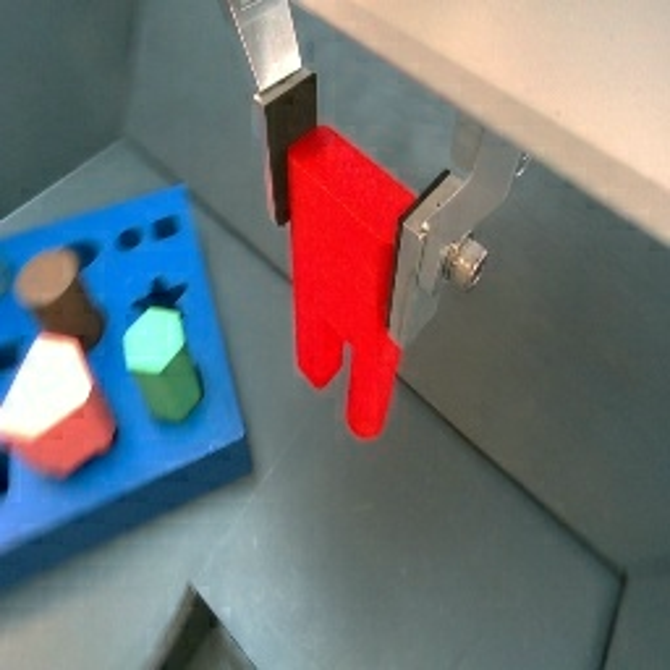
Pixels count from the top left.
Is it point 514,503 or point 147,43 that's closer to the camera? Point 514,503.
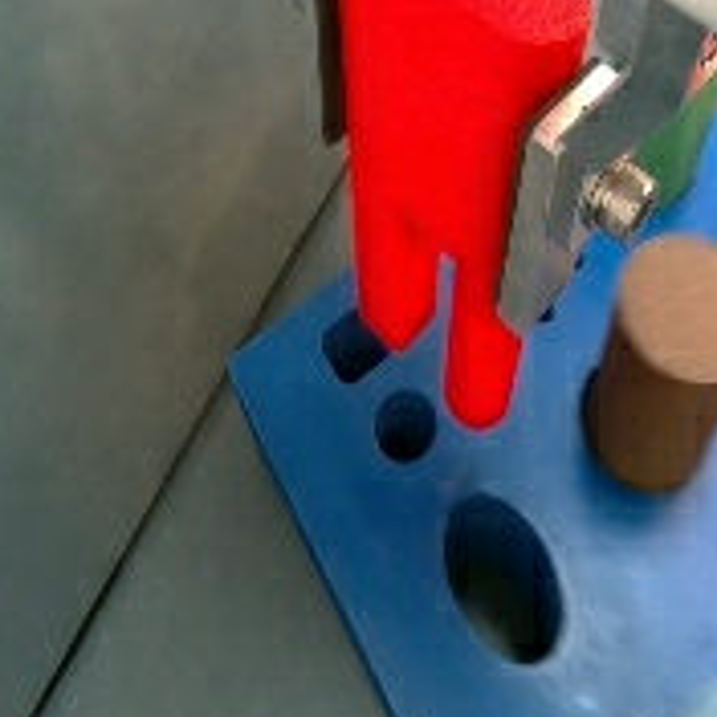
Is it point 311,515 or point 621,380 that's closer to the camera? Point 621,380.
